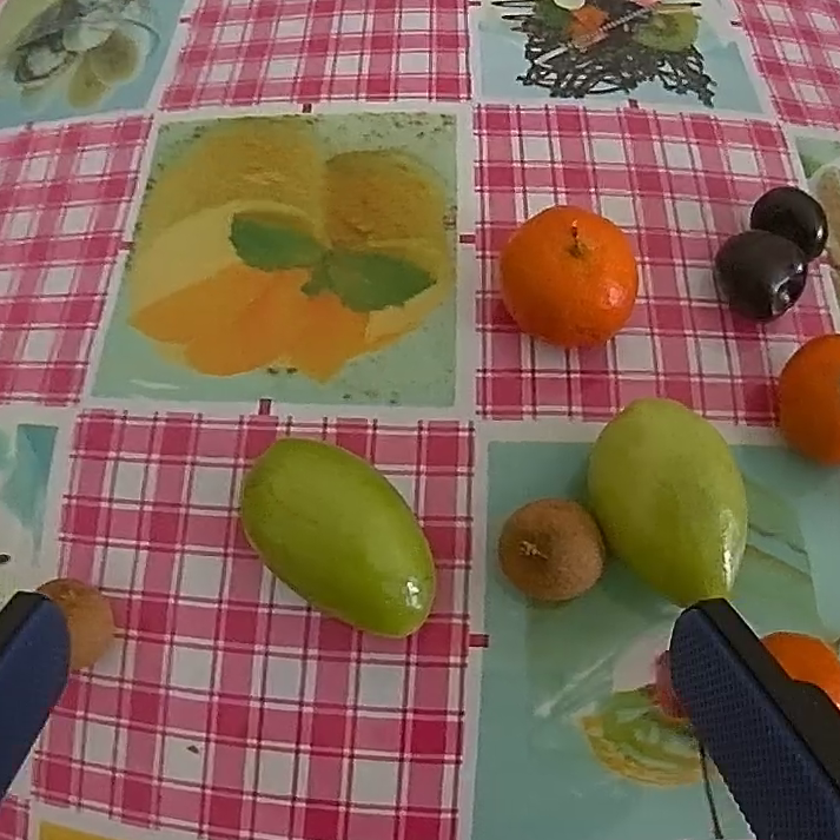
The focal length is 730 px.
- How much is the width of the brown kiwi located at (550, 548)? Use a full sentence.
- The physical width of the brown kiwi located at (550, 548) comes out to 2.6 centimetres.
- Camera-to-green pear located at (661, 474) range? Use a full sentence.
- The green pear located at (661, 474) sits 15.8 centimetres from the camera.
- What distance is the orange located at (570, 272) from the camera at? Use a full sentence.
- Along the camera's viewing axis, the orange located at (570, 272) is 18.2 centimetres out.
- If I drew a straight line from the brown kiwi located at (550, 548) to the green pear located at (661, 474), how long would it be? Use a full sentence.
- The Euclidean distance from the brown kiwi located at (550, 548) to the green pear located at (661, 474) measures 3.1 centimetres.
